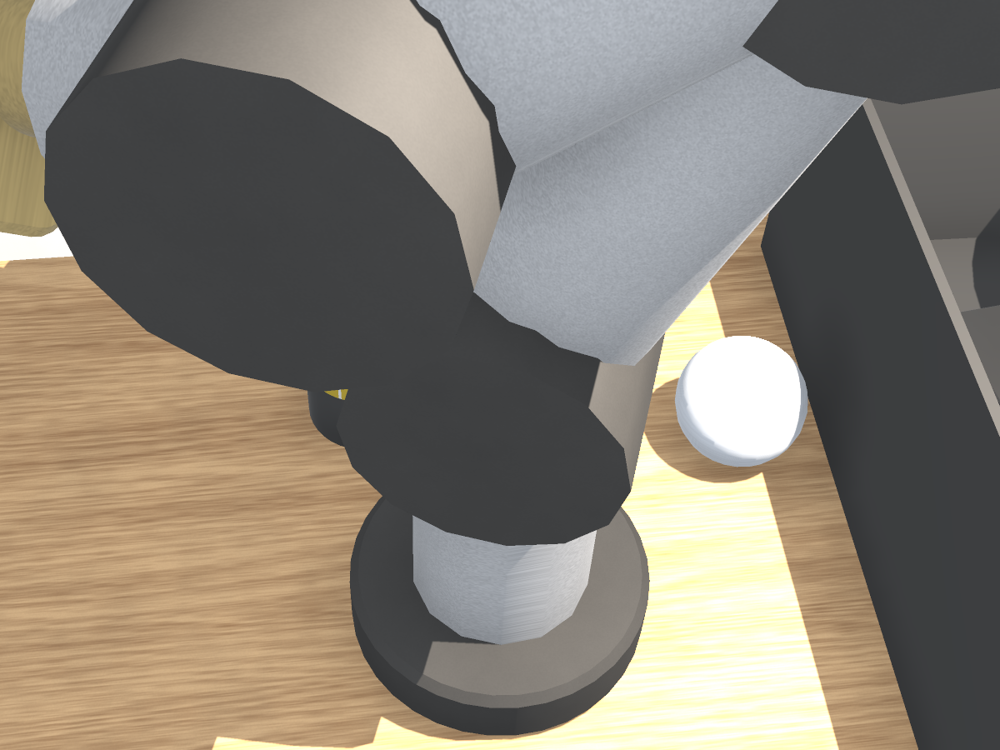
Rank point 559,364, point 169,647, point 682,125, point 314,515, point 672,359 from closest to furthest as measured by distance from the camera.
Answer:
point 682,125
point 559,364
point 169,647
point 314,515
point 672,359

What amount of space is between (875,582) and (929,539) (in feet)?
0.246

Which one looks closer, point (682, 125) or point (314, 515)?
point (682, 125)

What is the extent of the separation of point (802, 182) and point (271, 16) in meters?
0.501

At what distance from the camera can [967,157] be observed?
0.801 meters

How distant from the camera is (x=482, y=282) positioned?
47.3 centimetres

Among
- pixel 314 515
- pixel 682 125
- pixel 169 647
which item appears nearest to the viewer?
pixel 682 125

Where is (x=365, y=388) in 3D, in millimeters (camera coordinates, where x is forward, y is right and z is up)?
(484, -46, -5)

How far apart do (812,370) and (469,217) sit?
47.4cm

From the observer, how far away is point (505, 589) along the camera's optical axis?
59.5 cm

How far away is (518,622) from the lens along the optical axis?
0.619m

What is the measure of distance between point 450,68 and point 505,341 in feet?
0.499

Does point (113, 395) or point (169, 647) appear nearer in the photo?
point (169, 647)

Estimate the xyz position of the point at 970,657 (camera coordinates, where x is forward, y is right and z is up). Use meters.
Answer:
(0.584, 0.192, -0.116)

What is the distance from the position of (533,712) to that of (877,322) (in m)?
0.239

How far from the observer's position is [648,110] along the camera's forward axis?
1.289ft

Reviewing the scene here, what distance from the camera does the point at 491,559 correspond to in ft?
1.902

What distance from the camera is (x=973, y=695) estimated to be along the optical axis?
0.582 meters

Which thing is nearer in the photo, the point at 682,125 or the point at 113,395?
the point at 682,125

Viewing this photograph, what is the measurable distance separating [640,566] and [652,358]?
0.565ft

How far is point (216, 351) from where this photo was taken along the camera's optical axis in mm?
371

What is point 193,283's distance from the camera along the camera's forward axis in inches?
13.87

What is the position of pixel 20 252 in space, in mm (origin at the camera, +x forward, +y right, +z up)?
(1147, -385, 99)
